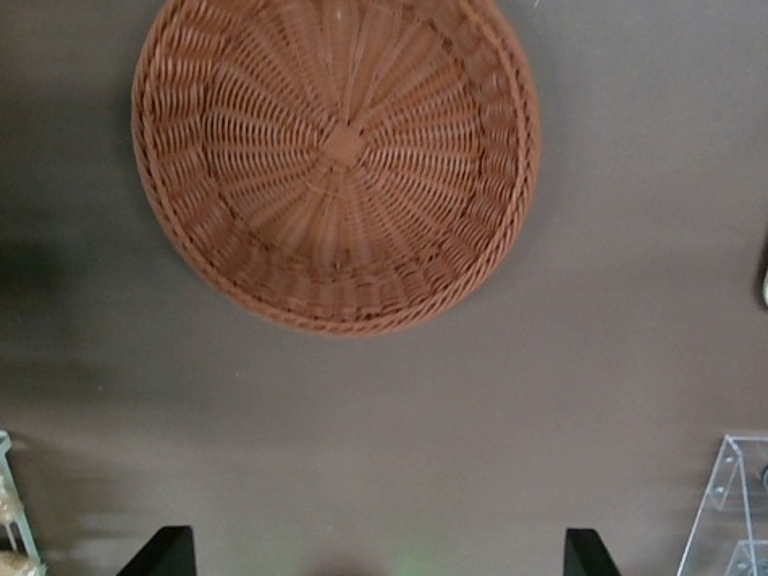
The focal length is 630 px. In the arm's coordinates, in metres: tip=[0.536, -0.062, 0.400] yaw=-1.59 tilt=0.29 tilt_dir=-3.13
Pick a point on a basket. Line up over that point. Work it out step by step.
Basket: pixel (335, 105)
Where the gripper would land: (407, 191)
Error right in the picture: about -0.053 m
Error up in the picture: about 0.068 m
Picture right, in the arm's axes = (cos(yaw), sin(yaw)) = (cos(-1.59), sin(-1.59)) = (-0.019, -1.000)
Picture up, in the arm's axes = (-sin(yaw), cos(yaw)) = (1.000, -0.019)
Move = error right * picture right + error up * picture up = -0.053 * (-0.019, -1.000) + 0.068 * (1.000, -0.019) = (0.069, 0.052) m
Target = tip + move = (0.536, -0.062) + (0.069, 0.052) = (0.605, -0.010) m
Length of the move = sqrt(0.069^2 + 0.052^2) = 0.086 m
Lined up before the move (within 0.02 m)? 0.086 >= 0.02, so no
